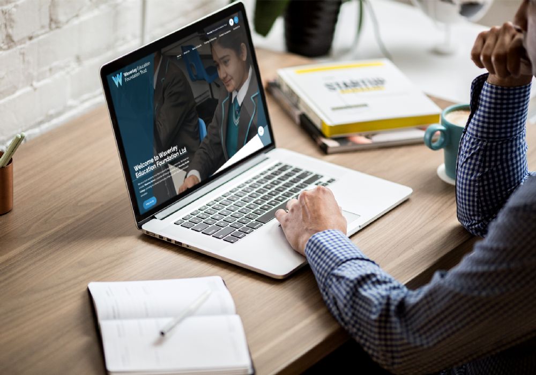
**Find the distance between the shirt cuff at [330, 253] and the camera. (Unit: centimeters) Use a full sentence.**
Looking through the camera, the shirt cuff at [330, 253] is about 124.4 cm away.

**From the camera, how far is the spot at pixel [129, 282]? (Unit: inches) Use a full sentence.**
Measured from the camera, the spot at pixel [129, 282] is 49.6 in away.

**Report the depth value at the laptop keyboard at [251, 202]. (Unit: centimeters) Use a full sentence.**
From the lens, the laptop keyboard at [251, 202] is about 141.9 cm away.

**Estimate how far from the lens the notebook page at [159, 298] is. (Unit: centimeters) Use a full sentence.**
The camera is separated from the notebook page at [159, 298] by 121.1 cm.

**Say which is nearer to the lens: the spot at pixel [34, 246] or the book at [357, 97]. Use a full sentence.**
Between the book at [357, 97] and the spot at pixel [34, 246], the nearer to the camera turns out to be the spot at pixel [34, 246].

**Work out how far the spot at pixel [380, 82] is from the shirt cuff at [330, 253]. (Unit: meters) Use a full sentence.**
The spot at pixel [380, 82] and the shirt cuff at [330, 253] are 0.559 m apart.

